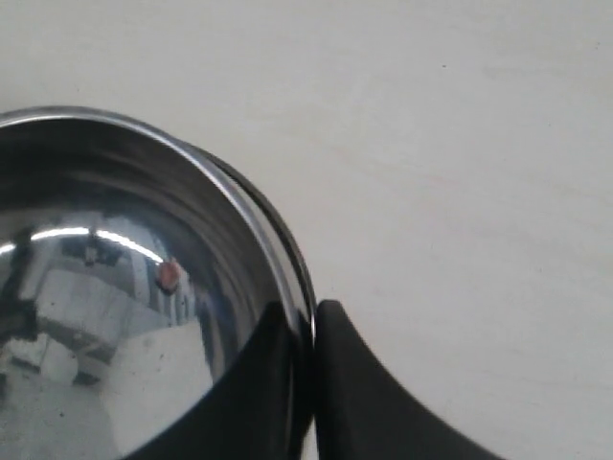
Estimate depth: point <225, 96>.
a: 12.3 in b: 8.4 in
b
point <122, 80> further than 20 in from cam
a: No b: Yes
a
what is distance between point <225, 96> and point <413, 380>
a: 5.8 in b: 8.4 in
a
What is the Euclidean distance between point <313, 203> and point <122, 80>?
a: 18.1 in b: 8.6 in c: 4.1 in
c
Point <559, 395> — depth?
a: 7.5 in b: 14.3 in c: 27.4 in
a
